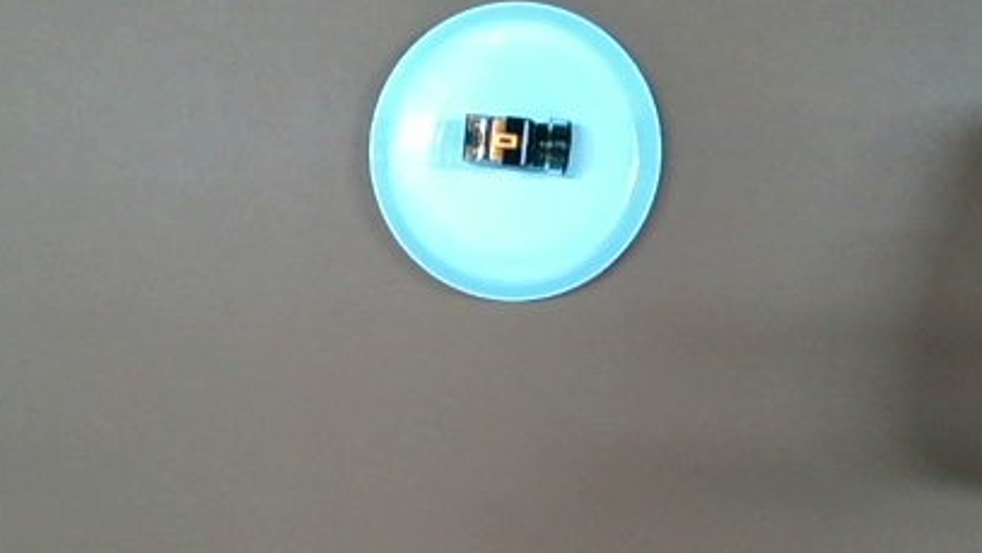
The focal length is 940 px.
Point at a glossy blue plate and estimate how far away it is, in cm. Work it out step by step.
Position in the image: (510, 235)
Endpoints: (515, 3), (515, 300)
Span in pixels = 300 − 3 = 297 px
Physical span ≈ 18.5 cm
Depth = focal length × physical span / span in pixels = 940 × 18.5 / 297 = 58.6 cm
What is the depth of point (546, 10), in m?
0.58
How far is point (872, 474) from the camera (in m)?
0.64
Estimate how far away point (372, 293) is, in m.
0.63
